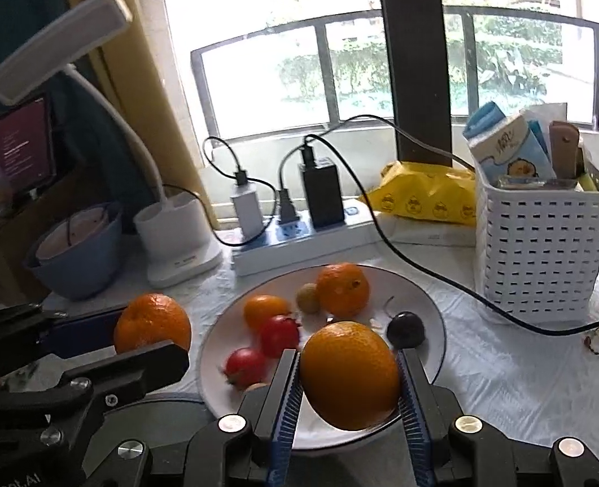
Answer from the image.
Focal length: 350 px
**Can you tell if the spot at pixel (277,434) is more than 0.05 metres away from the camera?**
yes

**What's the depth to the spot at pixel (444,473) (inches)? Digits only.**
2.3

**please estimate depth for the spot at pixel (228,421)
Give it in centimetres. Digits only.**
7.7

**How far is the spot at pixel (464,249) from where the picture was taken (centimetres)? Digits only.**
32.0

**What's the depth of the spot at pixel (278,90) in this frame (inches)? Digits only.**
69.6

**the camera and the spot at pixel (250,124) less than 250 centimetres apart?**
yes

